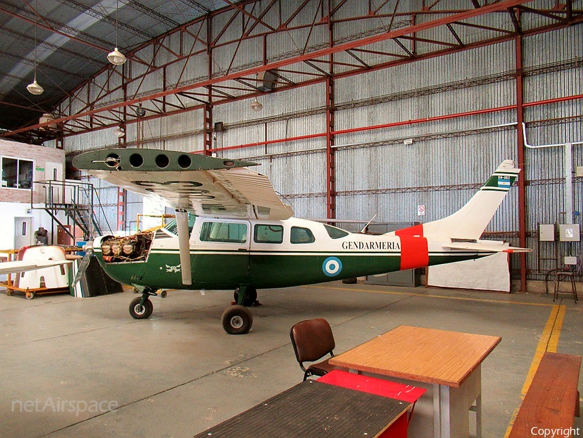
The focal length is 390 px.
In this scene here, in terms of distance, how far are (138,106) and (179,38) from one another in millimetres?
3593

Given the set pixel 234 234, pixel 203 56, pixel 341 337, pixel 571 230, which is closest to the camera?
pixel 341 337

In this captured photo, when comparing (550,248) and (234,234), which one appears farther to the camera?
(550,248)

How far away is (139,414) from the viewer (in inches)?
138

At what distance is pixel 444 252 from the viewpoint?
7.61m

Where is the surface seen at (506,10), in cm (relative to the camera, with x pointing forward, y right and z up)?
(999, 554, 536)

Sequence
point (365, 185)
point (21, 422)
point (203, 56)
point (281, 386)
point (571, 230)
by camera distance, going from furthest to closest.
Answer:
point (203, 56)
point (365, 185)
point (571, 230)
point (281, 386)
point (21, 422)

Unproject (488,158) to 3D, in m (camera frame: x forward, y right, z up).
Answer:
(11.24, 5.72, 1.77)

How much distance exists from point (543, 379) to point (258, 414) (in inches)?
101

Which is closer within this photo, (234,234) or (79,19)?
(234,234)

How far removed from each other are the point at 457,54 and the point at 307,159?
5.90 meters

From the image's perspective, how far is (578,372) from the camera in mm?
3227

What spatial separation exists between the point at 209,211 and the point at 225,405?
381 centimetres

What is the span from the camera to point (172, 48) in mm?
17797

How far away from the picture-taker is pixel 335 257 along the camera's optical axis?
7.45 meters

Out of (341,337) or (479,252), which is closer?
(341,337)

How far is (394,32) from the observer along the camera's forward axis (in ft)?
30.1

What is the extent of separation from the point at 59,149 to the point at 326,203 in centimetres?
1755

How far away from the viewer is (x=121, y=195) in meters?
20.4

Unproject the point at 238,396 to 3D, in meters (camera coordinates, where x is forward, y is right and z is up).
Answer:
(3.89, -0.54, -1.78)

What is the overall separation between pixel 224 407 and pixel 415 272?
945 cm

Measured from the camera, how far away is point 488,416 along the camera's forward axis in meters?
3.43

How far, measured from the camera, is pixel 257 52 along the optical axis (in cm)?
1547
